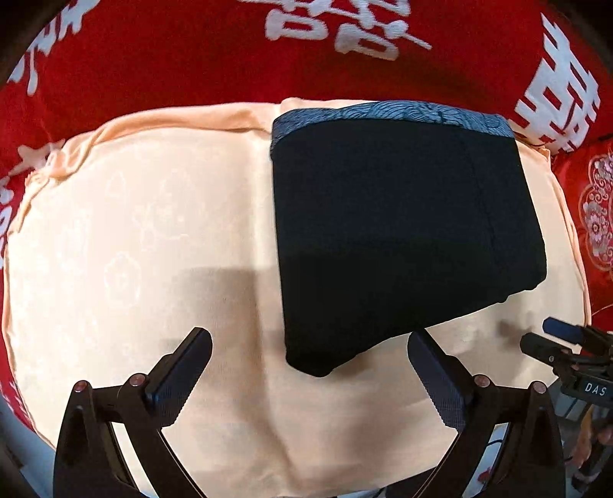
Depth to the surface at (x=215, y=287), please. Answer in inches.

7.4

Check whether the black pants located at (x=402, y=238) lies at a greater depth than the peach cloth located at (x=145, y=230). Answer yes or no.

No

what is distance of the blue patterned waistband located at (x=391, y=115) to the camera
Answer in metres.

0.149

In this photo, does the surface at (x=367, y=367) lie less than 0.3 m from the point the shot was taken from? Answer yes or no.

Yes

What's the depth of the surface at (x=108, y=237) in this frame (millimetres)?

170

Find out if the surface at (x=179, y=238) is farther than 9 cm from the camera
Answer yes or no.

Yes

